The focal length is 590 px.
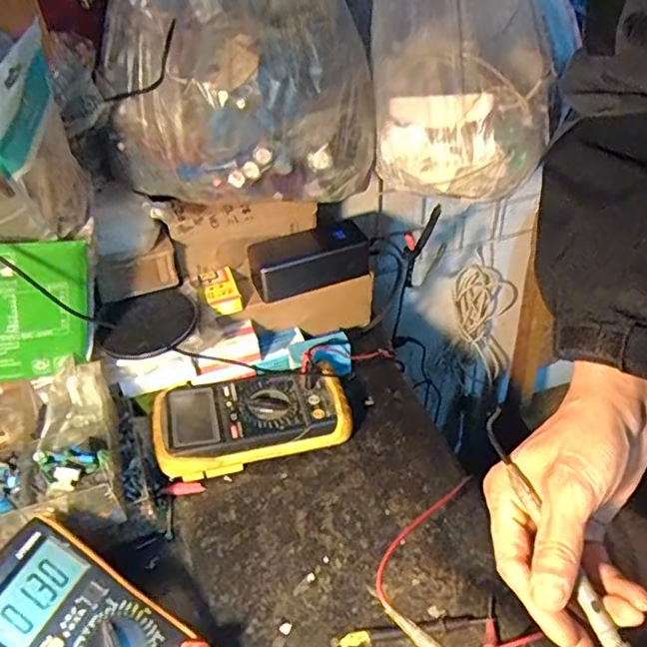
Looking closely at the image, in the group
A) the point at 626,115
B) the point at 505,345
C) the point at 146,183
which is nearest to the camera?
the point at 626,115

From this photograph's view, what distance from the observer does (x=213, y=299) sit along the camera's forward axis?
2.065ft

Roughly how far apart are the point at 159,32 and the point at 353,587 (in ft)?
1.50

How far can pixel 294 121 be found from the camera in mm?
466

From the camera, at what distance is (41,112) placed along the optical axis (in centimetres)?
42.2

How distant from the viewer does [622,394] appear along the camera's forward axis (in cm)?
35.3

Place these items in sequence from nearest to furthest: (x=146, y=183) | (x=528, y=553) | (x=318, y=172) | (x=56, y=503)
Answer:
(x=528, y=553)
(x=56, y=503)
(x=318, y=172)
(x=146, y=183)

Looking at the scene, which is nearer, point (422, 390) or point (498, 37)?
point (498, 37)

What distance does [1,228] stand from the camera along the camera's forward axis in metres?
0.43

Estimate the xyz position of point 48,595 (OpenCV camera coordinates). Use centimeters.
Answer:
(-18.6, 18.4, 39.9)

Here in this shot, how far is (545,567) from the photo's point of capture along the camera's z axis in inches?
12.46

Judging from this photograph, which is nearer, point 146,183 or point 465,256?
point 146,183

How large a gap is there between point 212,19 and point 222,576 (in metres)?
0.45

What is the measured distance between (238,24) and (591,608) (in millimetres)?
445

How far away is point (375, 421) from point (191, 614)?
251mm

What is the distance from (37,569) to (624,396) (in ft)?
1.30

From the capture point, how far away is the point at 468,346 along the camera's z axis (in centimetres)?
101.6

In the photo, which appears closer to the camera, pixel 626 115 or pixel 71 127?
pixel 626 115

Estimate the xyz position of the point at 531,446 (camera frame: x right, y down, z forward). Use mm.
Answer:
(129, 76, 365)

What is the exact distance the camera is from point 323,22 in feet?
1.48

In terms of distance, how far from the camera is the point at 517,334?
102.1cm

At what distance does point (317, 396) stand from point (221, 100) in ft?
0.96

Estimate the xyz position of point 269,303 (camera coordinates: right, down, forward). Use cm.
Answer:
(-6.0, -2.3, 65.3)
